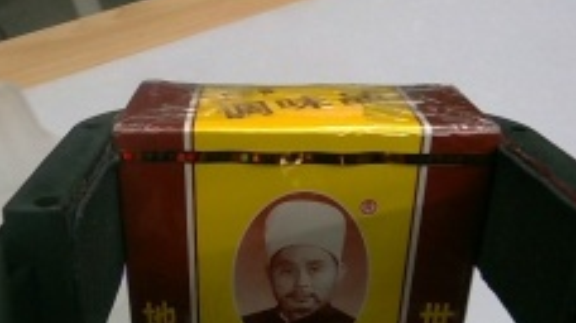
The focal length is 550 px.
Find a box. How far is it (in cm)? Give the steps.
Position in the image: (304, 187)
Edges: (127, 251), (473, 251)
Size in pixels = 473 - 127 = 346 px
Physical size ~ 5.3 cm
Distance = focal length * physical size / size in pixels = 550 * 5.3 / 346 = 8.4 cm
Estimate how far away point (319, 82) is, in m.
0.39
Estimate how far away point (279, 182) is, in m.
0.08
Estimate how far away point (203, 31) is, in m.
0.46
